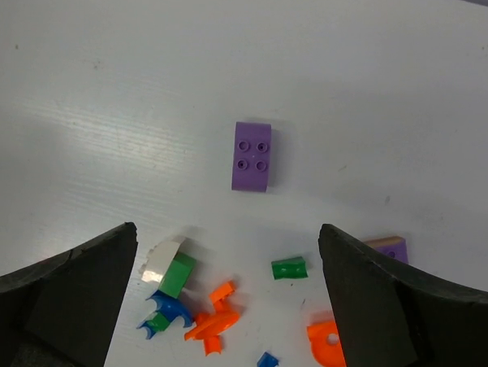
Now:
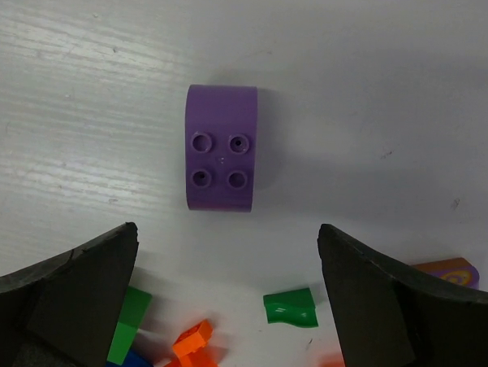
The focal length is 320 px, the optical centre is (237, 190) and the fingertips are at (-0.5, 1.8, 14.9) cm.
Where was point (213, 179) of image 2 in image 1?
[248, 165]
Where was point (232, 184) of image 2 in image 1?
[258, 167]
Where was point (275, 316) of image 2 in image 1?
[279, 275]
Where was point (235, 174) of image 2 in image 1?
[260, 162]
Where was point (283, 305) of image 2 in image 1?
[285, 266]
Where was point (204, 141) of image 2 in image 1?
[244, 145]
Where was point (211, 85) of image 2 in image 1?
[248, 122]
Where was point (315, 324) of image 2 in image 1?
[305, 275]
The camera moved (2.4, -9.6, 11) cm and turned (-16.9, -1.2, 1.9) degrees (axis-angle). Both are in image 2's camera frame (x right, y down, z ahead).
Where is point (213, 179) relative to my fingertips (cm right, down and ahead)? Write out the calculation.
Same point in image 1: (248, 165)
Lens distortion: small
Without the rotation = (248, 165) rotated by (16.9, 1.2, -1.9) degrees = (253, 64)
Parallax in y = 64 − 179 = -115 px
Pixels from centre = 64 − 190 = -126 px
Depth = (focal length × move down − pixels from centre × move ahead) ÷ parallax = (320 × (-9.6) − (-126) × 11) ÷ (-115) = (-3072 − (-1386)) ÷ (-115) = -1686 ÷ (-115) = 14.7 cm
Right of the camera = (x − centre x) × depth ÷ focal length = (213 − 237) × 14.7 ÷ 320 = -1.1 cm
Down from the camera = (y − centre y) × depth ÷ focal length = (179 − 190) × 14.7 ÷ 320 = -0.5 cm
Offset = (right, down, depth) − fingertips = (-1.1, -0.5, 14.7) − (-0.5, 1.8, 14.9) = (-0.6, -2.3, -0.2) cm
Between the fingers? no
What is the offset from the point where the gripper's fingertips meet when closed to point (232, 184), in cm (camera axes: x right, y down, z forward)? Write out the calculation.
Same point in image 1: (258, 167)
Lens distortion: small
Without the rotation = (258, 167) rotated by (16.9, 1.2, -1.9) degrees = (264, 66)
Parallax in y = 66 − 184 = -118 px
Pixels from centre = 66 − 190 = -124 px
Depth = (focal length × move down − pixels from centre × move ahead) ÷ parallax = (320 × (-9.6) − (-124) × 11) ÷ (-118) = (-3072 − (-1364)) ÷ (-118) = -1708 ÷ (-118) = 14.5 cm
Right of the camera = (x − centre x) × depth ÷ focal length = (232 − 237) × 14.5 ÷ 320 = -0.2 cm
Down from the camera = (y − centre y) × depth ÷ focal length = (184 − 190) × 14.5 ÷ 320 = -0.3 cm
Offset = (right, down, depth) − fingertips = (-0.2, -0.3, 14.5) − (-0.5, 1.8, 14.9) = (0.3, -2.1, -0.4) cm
Between the fingers? maybe
